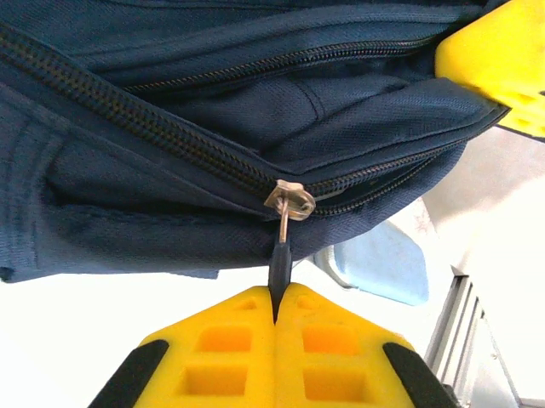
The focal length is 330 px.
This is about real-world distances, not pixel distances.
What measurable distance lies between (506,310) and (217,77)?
2.142ft

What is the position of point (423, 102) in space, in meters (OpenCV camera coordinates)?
(0.050, -0.033, 0.109)

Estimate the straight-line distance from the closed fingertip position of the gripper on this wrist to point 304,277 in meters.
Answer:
0.17

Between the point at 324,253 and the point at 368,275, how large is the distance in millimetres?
46

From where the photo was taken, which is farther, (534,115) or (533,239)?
(533,239)

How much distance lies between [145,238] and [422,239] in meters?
0.46

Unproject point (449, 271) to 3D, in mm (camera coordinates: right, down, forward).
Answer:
(276, 108, 514)

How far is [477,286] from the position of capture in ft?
1.86

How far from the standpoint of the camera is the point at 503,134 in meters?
0.45

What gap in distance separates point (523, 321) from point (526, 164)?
0.28 m

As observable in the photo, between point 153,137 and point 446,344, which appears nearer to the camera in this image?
point 153,137

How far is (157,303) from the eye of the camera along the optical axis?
0.20 m

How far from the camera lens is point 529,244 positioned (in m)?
0.49

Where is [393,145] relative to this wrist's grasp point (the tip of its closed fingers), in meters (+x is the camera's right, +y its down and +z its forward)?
(0.038, -0.048, 0.011)

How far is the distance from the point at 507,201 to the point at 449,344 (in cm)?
22.2

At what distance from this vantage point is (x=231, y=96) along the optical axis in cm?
10.4

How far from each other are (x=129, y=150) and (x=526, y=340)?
2.321 feet

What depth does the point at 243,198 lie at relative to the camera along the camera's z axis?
0.09 m

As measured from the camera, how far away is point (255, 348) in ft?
0.20

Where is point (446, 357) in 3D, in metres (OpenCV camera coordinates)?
(0.237, 0.210, 0.446)

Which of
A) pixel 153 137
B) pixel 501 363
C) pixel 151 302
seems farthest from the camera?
pixel 501 363

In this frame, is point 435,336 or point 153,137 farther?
point 435,336

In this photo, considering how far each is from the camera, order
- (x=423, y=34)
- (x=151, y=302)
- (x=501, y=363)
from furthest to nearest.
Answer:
1. (x=501, y=363)
2. (x=151, y=302)
3. (x=423, y=34)

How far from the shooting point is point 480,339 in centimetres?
54.9

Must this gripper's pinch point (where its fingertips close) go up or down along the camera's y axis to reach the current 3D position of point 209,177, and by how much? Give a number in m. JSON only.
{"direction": "up", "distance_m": 0.037}

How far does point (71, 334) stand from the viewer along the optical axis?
0.542 feet

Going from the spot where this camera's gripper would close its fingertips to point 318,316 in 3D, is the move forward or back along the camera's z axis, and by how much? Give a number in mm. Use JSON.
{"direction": "back", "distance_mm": 22}
